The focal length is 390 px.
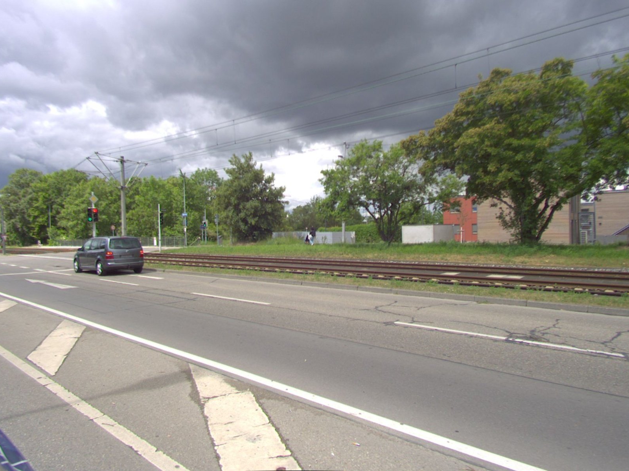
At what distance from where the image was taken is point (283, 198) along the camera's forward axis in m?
42.3

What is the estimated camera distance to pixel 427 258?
62.0 feet

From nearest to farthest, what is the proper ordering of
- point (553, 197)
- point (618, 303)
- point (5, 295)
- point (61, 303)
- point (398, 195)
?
1. point (618, 303)
2. point (61, 303)
3. point (5, 295)
4. point (553, 197)
5. point (398, 195)

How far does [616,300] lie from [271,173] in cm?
3633

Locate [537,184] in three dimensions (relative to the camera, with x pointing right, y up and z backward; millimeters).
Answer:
(9854, 2194, -17795)

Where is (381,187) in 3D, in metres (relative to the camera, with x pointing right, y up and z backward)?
(3.88, 2.75, -23.11)

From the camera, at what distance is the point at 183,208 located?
167 feet

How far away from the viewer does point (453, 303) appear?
856 cm

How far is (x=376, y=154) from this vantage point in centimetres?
2341

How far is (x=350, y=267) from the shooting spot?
17996mm

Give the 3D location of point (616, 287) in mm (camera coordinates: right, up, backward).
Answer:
(7676, -1289, -10332)

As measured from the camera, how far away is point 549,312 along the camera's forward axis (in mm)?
7414

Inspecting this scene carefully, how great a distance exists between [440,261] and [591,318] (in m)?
11.4

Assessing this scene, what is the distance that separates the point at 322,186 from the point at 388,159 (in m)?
5.48

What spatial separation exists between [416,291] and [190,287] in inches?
266

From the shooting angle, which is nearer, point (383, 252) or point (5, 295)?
point (5, 295)

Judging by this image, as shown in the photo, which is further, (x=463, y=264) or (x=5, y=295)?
(x=463, y=264)

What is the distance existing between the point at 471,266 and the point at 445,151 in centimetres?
620

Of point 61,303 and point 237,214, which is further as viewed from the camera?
point 237,214

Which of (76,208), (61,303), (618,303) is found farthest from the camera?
(76,208)

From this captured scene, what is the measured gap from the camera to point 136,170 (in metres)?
30.9

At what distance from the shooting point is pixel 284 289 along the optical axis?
11.3m

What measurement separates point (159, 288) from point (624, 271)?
50.4 feet
